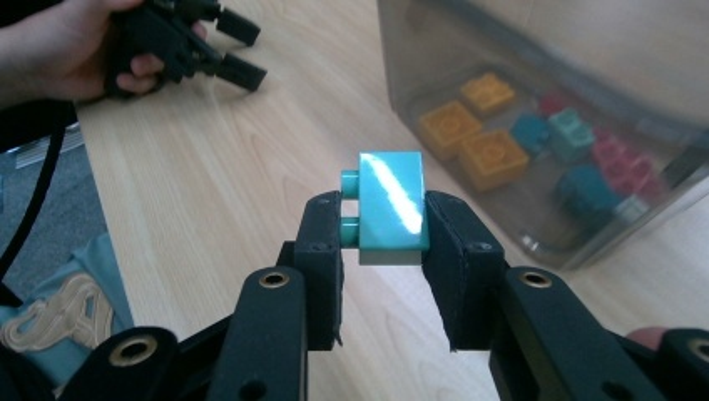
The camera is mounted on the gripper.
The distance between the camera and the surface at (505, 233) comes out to twenty-three centimetres.
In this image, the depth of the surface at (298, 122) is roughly thirty-one centimetres.
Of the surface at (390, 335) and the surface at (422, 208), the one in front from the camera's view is the surface at (422, 208).
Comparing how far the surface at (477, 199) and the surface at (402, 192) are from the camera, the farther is the surface at (477, 199).
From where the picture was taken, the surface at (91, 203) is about one hundred thirteen centimetres away.
